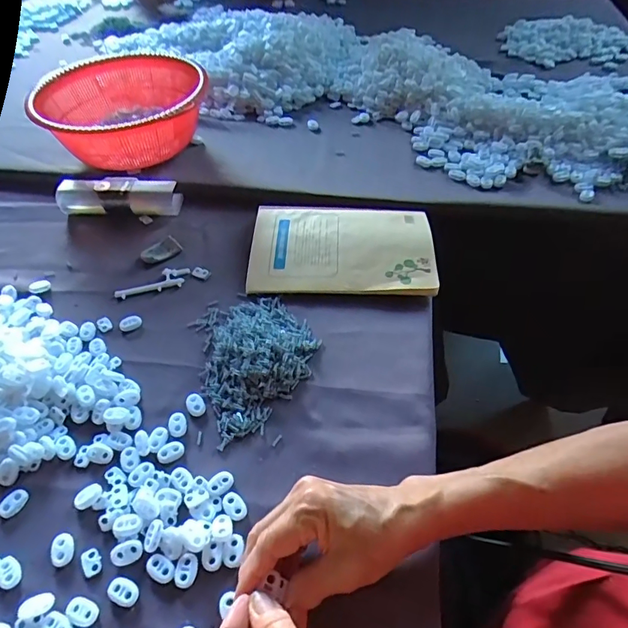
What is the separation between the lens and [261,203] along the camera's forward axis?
0.602 meters

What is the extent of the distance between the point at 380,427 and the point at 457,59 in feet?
2.252

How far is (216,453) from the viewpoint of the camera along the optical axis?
15.27 inches

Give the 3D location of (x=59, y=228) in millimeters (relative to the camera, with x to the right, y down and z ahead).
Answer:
(-340, -113, 608)

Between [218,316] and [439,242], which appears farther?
[439,242]

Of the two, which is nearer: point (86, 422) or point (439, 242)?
point (86, 422)

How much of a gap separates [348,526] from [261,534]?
57 mm

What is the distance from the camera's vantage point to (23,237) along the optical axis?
603 millimetres

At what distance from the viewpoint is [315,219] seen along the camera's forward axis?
57.4cm

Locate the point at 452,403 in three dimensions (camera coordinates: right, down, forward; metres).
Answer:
(0.304, 0.198, 1.013)

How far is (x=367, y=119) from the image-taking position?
0.751 meters

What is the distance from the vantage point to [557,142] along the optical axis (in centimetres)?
65.5

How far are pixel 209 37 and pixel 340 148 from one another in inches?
17.36

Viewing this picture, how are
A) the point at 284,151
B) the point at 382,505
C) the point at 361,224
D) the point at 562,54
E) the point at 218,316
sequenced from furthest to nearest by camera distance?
the point at 562,54, the point at 284,151, the point at 361,224, the point at 218,316, the point at 382,505

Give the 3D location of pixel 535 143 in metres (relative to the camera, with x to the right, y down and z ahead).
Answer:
(0.311, -0.239, 0.655)

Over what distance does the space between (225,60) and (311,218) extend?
0.431m

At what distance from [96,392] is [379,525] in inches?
11.20

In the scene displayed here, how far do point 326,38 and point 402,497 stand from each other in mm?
872

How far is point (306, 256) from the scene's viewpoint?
1.732 feet

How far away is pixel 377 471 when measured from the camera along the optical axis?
384 mm

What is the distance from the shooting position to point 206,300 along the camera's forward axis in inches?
19.99

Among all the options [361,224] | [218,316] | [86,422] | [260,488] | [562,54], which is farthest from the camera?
[562,54]

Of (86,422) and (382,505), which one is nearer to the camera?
(382,505)
